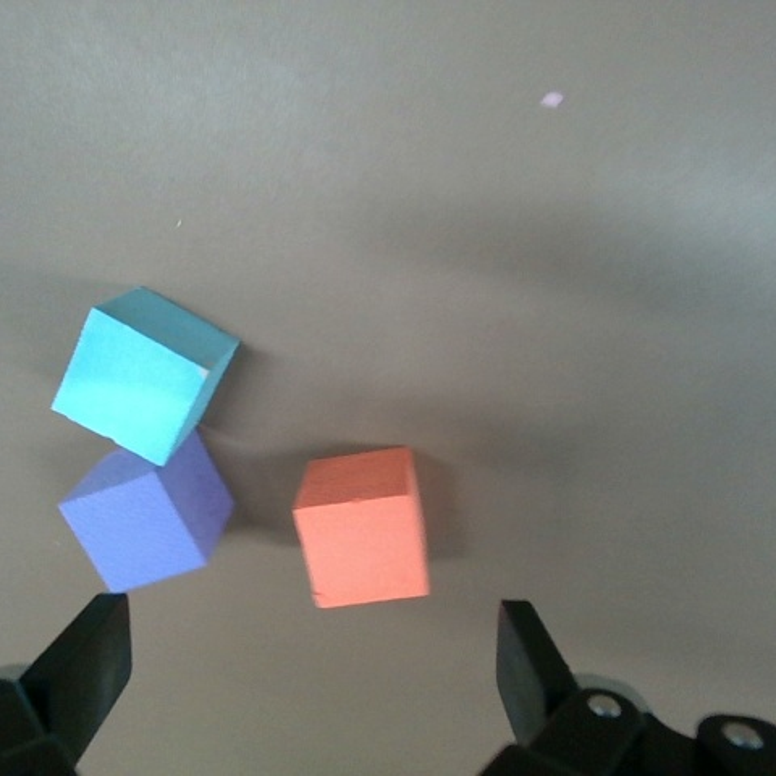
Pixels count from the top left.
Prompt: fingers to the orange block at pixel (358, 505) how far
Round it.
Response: From the end effector fingertips to the orange block at pixel (358, 505) it is 6 inches.

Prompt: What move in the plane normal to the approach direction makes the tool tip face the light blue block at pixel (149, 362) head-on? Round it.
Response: Before approaching the light blue block at pixel (149, 362), the arm must first move 3 inches to the left and 3 inches up.

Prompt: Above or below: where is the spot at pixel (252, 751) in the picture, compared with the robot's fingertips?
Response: In the picture, the spot at pixel (252, 751) is below the robot's fingertips.

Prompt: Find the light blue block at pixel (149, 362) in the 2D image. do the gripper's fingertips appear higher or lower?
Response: The gripper's fingertips are lower in the 2D image.

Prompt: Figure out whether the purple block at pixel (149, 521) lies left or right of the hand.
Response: With respect to the fingers, the purple block at pixel (149, 521) is located on the left.

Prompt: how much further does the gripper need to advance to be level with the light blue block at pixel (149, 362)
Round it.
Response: The along-axis distance from the fingertips to the light blue block at pixel (149, 362) works out to 5 inches.

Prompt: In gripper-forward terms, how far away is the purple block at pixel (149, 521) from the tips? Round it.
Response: Along the gripper's pointing direction, the purple block at pixel (149, 521) lies ahead of the fingertips by 6 inches.

